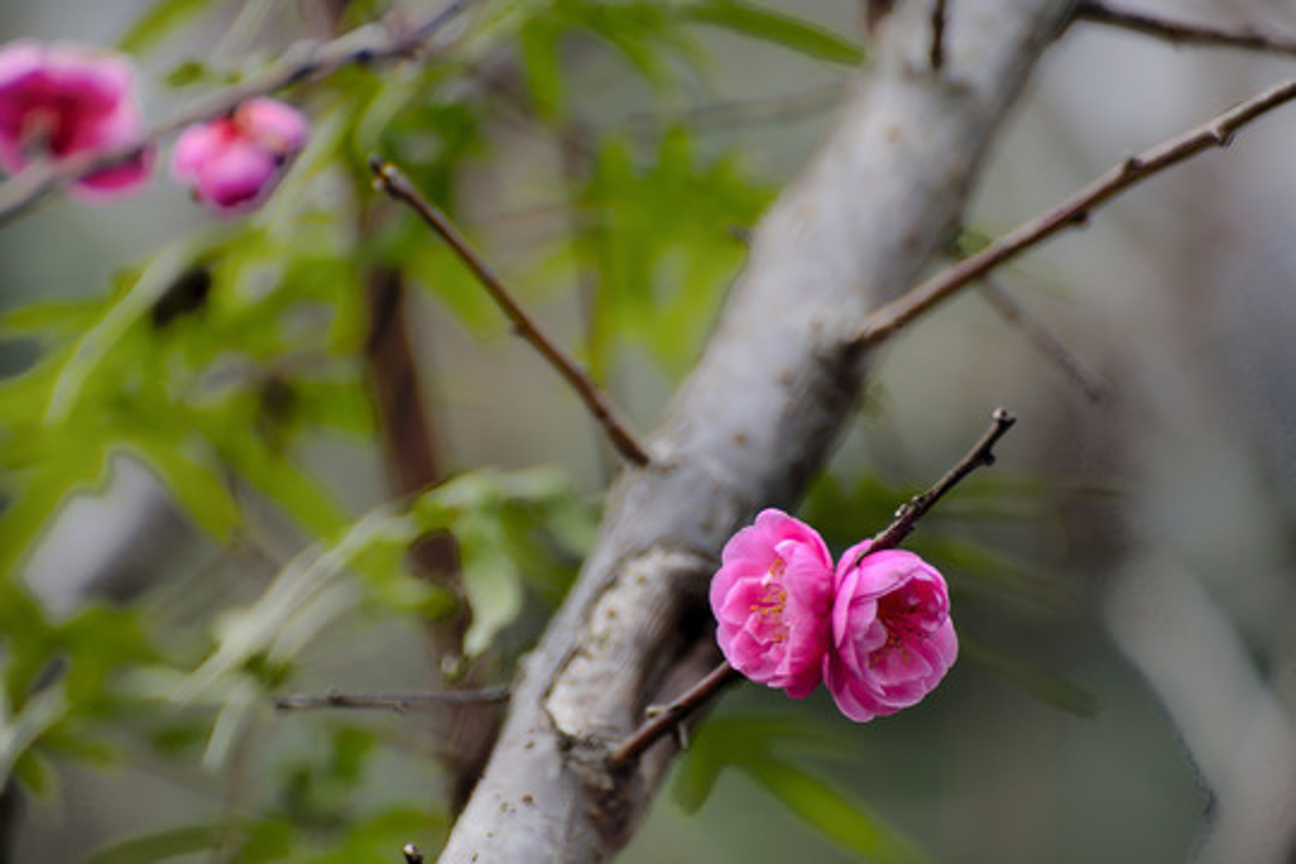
Question: Say the depth of the pink flower at (776, 603). Tell me briefly.
Answer: Approximately 318 millimeters.

Question: does the dark brown twig at (882, 543) exceed 180 millimeters in distance from the camera
True or false?
Answer: true

Question: Please tell me the depth of the blossom pair at (831, 618) as seen from the camera. Tell me briefly.
Answer: Somewhere near 313 millimeters.

Question: How far back from the lens is pixel (855, 670)? Tell me briefly.
Answer: About 307 millimeters from the camera.

Question: By how much does the camera's distance to pixel (716, 423) exceed its distance to pixel (776, 658)? Tell me briefly.
Answer: Depth difference is 86 millimeters.

Question: How far away does pixel (1045, 25) sit from the point where this was shot? Tell me briefly.
Answer: About 454 millimeters.

